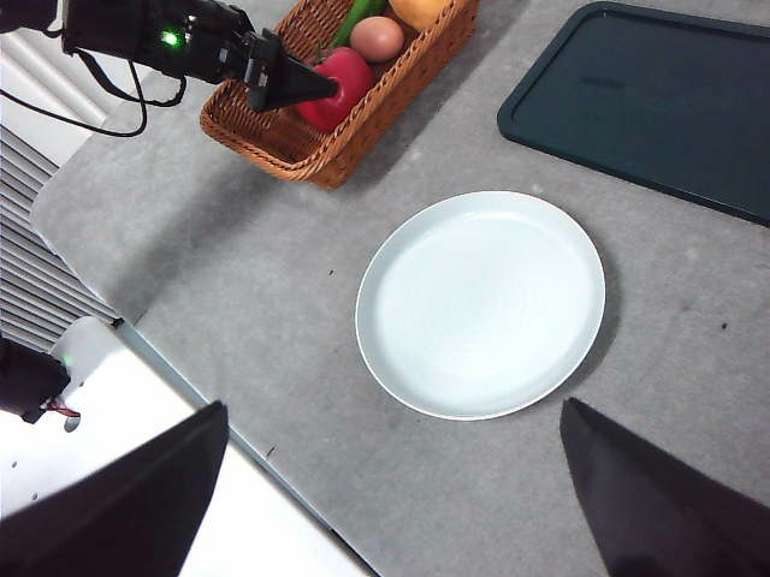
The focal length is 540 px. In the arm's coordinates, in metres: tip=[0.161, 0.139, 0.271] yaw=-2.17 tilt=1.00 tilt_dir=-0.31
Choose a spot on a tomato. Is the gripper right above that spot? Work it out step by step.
Tomato: at (343, 66)
Where the gripper would land: (565, 554)
Gap right in the picture ≈ -0.120 m
Gap up in the picture ≈ 0.393 m
Picture right, in the arm's axes = (cos(yaw), sin(yaw)) = (cos(-2.17), sin(-2.17)) = (-0.564, -0.826)
Picture up, in the arm's axes = (-sin(yaw), cos(yaw)) = (0.826, -0.564)
Move = gap right × picture right + gap up × picture up = -0.120 × (-0.564, -0.826) + 0.393 × (0.826, -0.564) = (0.392, -0.123) m
New position = tip + move = (0.161, 0.139) + (0.392, -0.123) = (0.553, 0.016) m
Distance to move = √(0.392² + (-0.123)²) = 0.411 m
Lined up (within 0.02 m)? 0.411 ≥ 0.02, so no
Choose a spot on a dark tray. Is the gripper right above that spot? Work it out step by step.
Dark tray: at (647, 96)
Where the gripper would land: (565, 554)
Gap right in the picture ≈ 0.119 m
Gap up in the picture ≈ 0.327 m
Picture right, in the arm's axes = (cos(yaw), sin(yaw)) = (cos(-2.17), sin(-2.17)) = (-0.564, -0.826)
Picture up, in the arm's axes = (-sin(yaw), cos(yaw)) = (0.826, -0.564)
Move = gap right × picture right + gap up × picture up = 0.119 × (-0.564, -0.826) + 0.327 × (0.826, -0.564) = (0.203, -0.283) m
New position = tip + move = (0.161, 0.139) + (0.203, -0.283) = (0.364, -0.144) m
Distance to move = √(0.203² + (-0.283)²) = 0.348 m
Lined up (within 0.02 m)? 0.348 ≥ 0.02, so no
